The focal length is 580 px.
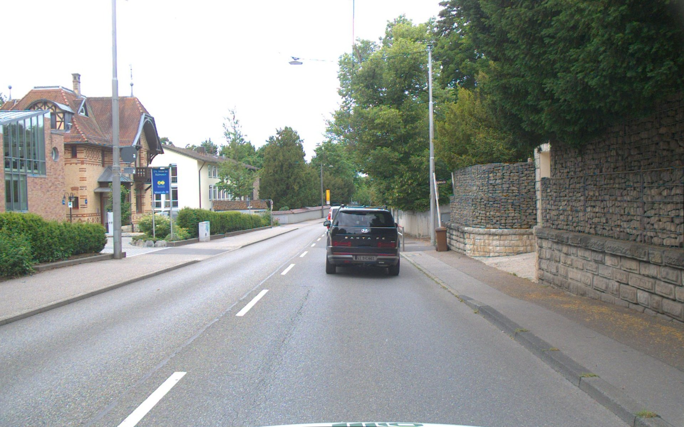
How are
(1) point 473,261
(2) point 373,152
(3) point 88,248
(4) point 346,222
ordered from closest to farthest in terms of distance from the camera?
(4) point 346,222, (1) point 473,261, (3) point 88,248, (2) point 373,152

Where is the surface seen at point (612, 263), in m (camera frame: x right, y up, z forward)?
(4.18, -0.80, 9.07)

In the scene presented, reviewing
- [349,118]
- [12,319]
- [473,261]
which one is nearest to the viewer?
[12,319]

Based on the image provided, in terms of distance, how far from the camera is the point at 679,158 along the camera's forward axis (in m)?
7.86

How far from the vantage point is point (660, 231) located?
7.95 metres

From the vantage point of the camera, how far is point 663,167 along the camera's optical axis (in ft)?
26.8

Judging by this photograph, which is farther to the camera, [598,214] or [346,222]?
[346,222]

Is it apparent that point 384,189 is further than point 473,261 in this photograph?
Yes

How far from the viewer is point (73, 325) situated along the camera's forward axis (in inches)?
332

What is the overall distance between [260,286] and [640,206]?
7197 millimetres

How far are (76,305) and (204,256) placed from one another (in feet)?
41.4

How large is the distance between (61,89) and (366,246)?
127 feet

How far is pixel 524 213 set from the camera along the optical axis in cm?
1826

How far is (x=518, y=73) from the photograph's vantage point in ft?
30.8

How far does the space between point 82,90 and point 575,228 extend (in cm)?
4468

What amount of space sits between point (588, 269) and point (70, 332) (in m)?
8.28

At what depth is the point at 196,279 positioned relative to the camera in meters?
14.4

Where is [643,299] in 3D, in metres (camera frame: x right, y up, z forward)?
(4.22, -1.22, 8.19)

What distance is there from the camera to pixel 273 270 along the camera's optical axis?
50.4ft

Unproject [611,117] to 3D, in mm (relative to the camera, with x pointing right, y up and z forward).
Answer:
(3745, 1249, 8154)

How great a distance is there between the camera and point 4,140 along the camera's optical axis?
31768 mm

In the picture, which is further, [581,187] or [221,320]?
[581,187]

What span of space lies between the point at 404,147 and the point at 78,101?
28235mm
